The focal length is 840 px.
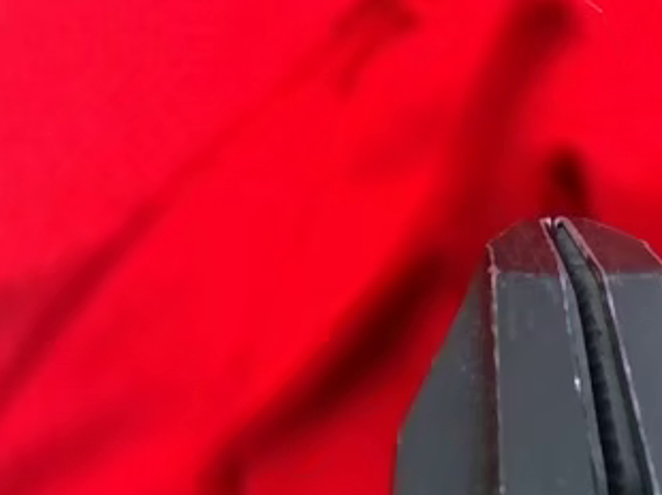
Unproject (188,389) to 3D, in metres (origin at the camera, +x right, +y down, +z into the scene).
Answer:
(-0.016, 0.017, 0.105)

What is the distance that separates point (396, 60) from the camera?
0.126m

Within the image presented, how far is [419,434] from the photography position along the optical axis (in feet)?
0.214

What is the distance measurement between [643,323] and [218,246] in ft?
0.208

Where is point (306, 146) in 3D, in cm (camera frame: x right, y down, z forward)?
(-0.3, -1.5, 12.1)

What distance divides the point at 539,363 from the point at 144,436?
0.054m

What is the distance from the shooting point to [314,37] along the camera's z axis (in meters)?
0.133

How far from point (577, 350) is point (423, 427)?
0.014 meters

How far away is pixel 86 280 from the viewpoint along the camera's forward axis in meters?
0.117

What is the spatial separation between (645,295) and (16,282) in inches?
3.24

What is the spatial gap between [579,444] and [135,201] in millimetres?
79

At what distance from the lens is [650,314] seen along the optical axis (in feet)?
0.224

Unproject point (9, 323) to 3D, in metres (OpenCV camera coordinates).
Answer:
(-0.040, 0.009, 0.114)

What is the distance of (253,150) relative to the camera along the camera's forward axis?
4.88 inches

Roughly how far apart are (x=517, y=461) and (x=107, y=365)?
64 mm

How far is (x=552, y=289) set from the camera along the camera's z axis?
0.073m

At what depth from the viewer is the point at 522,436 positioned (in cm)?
6.1

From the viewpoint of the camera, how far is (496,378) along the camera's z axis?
6.5 cm
